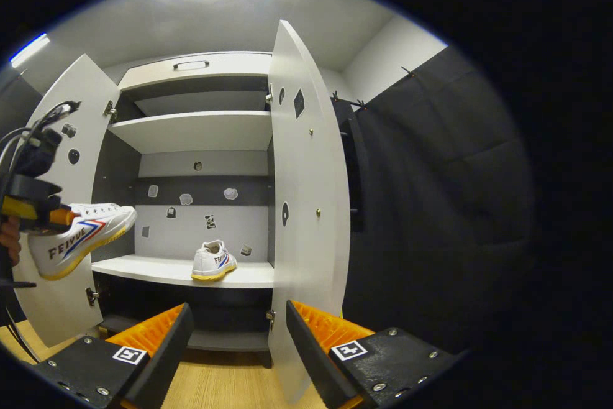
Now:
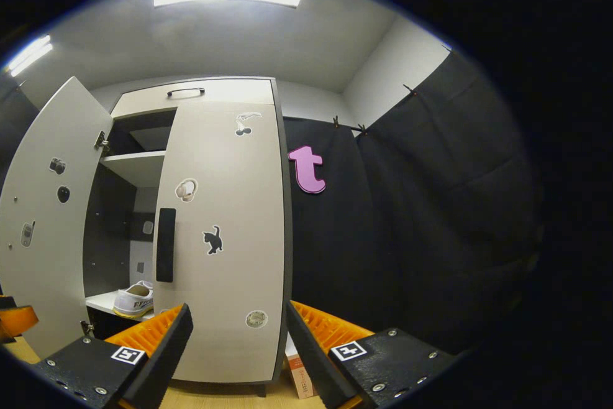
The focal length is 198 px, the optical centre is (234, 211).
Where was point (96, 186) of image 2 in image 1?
[104, 150]
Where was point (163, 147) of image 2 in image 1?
[170, 112]
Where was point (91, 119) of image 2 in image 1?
[100, 90]
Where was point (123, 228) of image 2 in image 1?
[128, 192]
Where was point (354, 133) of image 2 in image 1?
[354, 107]
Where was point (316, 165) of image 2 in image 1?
hidden
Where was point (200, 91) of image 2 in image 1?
[205, 63]
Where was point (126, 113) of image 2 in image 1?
[132, 84]
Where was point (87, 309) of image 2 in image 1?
[93, 275]
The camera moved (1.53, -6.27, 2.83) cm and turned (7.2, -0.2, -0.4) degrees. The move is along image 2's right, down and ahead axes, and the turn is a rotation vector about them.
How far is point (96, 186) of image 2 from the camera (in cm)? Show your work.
In image 1: (104, 150)
Lens distortion: too large to triangulate
Depth ≈ 47.7 cm
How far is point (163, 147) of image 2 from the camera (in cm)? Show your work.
In image 1: (170, 112)
Lens distortion: too large to triangulate
Depth ≈ 72.7 cm
